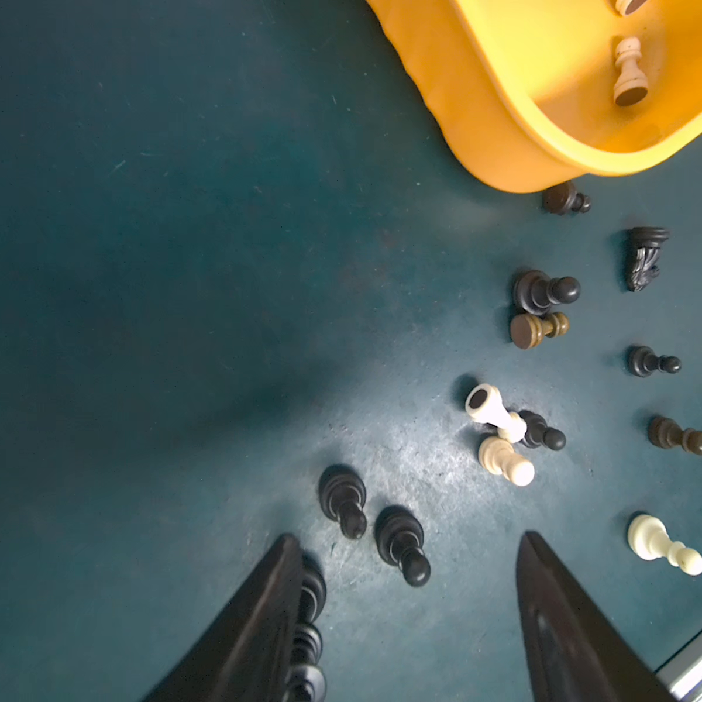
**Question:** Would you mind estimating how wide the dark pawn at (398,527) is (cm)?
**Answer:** 1.9 cm

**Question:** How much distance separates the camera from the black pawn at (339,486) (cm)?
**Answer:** 15.9 cm

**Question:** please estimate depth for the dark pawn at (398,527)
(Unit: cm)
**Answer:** 16.6 cm

